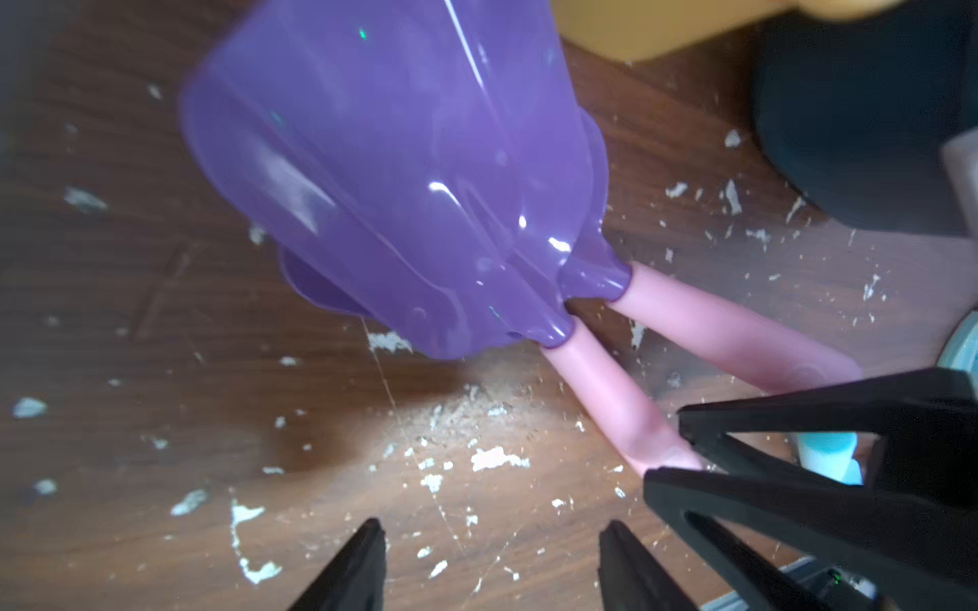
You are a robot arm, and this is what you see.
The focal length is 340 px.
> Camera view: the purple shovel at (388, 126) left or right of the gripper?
left
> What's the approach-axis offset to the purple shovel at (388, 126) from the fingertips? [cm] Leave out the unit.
2.9
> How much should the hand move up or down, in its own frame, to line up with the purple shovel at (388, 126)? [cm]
8.9 up
